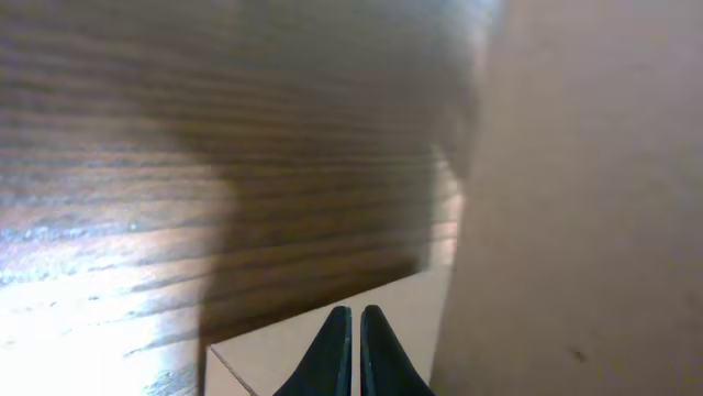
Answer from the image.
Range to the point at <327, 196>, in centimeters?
19.9 cm or so.

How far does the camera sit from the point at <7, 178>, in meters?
It's roughly 0.102 m from the lens.

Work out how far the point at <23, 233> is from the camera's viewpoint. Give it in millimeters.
The camera is 106 mm from the point at <23, 233>.

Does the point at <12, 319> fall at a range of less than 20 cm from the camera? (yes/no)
Yes.

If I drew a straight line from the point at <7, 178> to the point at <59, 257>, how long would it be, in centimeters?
Best guess: 2.8 cm.

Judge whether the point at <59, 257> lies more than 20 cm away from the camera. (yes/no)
No.

